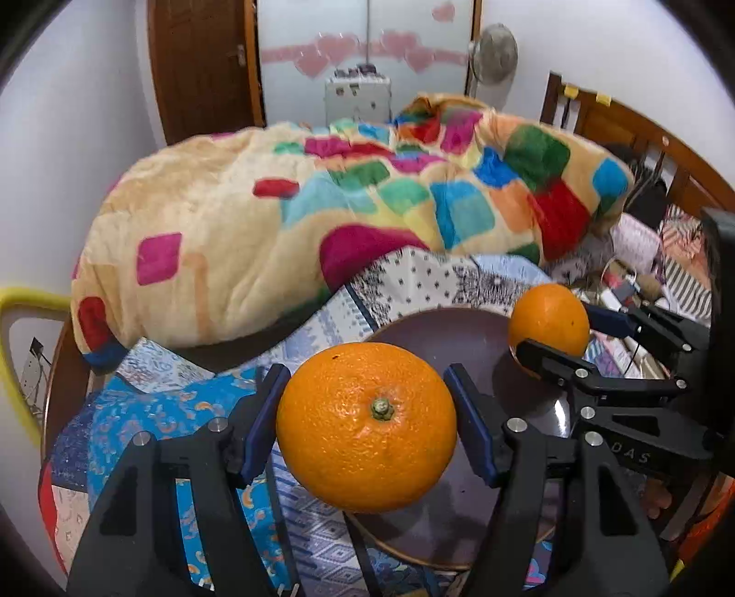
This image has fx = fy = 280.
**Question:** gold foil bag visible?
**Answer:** nope

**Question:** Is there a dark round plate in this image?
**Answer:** yep

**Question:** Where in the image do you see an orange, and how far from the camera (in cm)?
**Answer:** x=366, y=427, 7.7 cm

